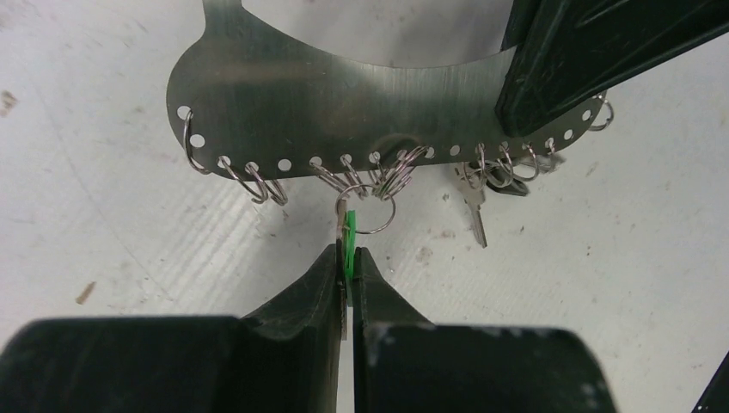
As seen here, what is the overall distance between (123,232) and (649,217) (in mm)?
295

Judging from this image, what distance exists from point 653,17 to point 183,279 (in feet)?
0.695

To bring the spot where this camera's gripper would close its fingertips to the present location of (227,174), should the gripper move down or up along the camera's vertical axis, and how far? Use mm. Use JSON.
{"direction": "up", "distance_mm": 29}

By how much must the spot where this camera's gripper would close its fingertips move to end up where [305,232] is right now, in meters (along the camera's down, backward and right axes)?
(-0.006, -0.042, -0.024)

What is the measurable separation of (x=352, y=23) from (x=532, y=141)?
4.35 inches

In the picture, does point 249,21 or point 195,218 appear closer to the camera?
point 249,21

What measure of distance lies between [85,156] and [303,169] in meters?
0.119

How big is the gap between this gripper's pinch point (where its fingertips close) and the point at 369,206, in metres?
0.051

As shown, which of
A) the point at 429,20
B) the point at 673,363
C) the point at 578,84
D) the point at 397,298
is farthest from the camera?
the point at 673,363

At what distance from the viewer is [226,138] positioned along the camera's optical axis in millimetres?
116

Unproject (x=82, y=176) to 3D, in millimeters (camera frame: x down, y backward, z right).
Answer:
(-16, -172, -131)

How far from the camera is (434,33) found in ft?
0.641

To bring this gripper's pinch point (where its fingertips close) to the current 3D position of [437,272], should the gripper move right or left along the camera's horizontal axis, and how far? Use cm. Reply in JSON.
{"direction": "right", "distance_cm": 4.6}

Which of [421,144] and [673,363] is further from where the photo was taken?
[673,363]

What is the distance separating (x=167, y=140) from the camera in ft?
0.581

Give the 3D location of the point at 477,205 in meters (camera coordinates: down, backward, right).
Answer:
(-0.003, -0.204, 0.063)

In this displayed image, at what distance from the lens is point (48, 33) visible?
166mm

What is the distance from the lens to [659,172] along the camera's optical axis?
225 mm

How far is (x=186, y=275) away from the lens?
18.3 cm

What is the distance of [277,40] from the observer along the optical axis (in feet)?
0.353

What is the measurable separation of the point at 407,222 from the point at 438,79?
92mm

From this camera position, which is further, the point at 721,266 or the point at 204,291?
the point at 721,266

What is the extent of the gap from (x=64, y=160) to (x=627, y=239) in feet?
1.008

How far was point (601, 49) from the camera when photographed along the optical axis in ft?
0.376

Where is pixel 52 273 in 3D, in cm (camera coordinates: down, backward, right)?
(2.9, -17.2, -14.5)

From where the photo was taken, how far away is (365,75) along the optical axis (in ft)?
0.384

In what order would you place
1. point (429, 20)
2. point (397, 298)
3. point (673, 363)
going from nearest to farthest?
point (397, 298), point (429, 20), point (673, 363)
